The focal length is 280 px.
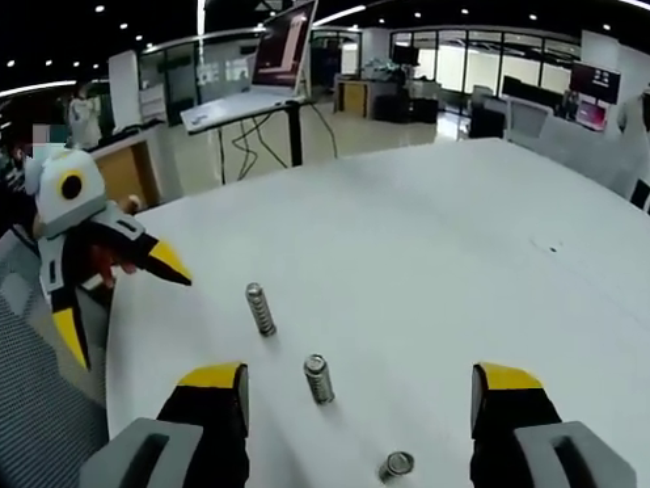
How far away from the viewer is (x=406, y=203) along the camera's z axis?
1.472ft

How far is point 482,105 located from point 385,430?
4.810 meters

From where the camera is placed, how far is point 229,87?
464.3 centimetres

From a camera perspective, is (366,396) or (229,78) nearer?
(366,396)

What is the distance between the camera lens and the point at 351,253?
1.135 feet

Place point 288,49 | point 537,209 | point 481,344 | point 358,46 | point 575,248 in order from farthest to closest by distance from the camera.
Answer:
point 358,46
point 288,49
point 537,209
point 575,248
point 481,344

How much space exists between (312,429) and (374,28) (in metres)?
6.819

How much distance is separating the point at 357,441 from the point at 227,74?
590.9cm

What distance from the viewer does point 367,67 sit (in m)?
4.501

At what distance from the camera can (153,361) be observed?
0.221m

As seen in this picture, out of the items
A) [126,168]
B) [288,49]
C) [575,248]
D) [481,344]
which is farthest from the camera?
[126,168]

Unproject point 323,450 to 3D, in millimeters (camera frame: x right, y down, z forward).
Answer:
(-5, 146, 158)

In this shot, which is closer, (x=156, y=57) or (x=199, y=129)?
(x=199, y=129)

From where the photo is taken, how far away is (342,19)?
462.6 cm

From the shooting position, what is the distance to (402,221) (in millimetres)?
404

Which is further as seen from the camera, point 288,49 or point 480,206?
point 288,49

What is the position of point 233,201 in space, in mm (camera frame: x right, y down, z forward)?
(-169, -79, 493)

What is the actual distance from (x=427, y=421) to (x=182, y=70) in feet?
20.017

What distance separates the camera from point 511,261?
30.9cm

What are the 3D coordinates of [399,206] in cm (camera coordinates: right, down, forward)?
(12.0, -6.2, 44.0)

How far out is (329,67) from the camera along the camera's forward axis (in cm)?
491.2

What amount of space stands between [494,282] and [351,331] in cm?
18.1

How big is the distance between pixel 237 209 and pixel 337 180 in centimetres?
20.2
